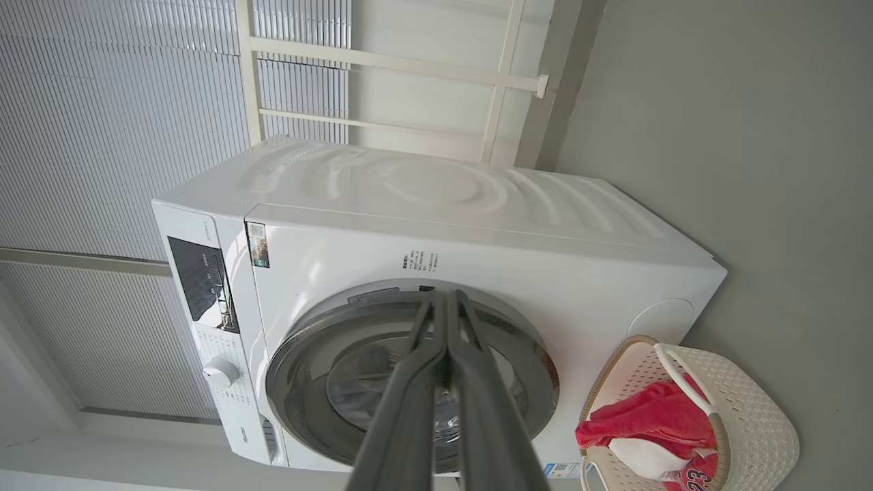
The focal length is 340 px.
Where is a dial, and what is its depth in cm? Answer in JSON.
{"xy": [221, 372], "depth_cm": 58.8}
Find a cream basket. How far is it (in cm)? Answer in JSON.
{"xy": [750, 415], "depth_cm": 38.7}
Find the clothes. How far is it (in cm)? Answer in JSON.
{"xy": [648, 422], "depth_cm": 47.8}
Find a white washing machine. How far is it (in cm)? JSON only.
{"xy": [478, 224], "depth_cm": 52.6}
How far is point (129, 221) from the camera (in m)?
1.623
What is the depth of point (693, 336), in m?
0.577
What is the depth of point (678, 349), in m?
0.465
